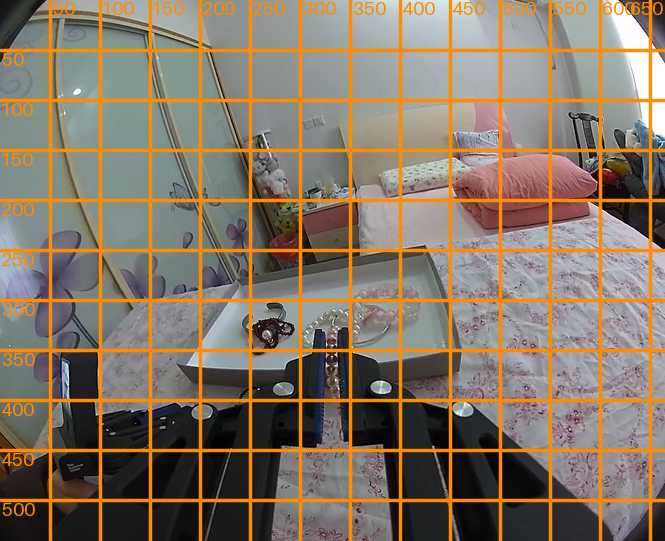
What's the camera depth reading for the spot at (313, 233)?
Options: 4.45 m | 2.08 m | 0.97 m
2.08 m

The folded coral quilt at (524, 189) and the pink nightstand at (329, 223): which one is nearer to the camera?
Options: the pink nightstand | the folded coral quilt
the folded coral quilt

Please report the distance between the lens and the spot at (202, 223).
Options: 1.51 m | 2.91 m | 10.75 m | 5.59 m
1.51 m

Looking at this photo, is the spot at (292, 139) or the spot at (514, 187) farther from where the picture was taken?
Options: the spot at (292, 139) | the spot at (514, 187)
the spot at (292, 139)

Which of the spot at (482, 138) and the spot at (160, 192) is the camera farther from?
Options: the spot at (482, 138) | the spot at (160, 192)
the spot at (482, 138)

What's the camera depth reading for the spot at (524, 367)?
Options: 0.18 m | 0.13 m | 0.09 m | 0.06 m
0.18 m

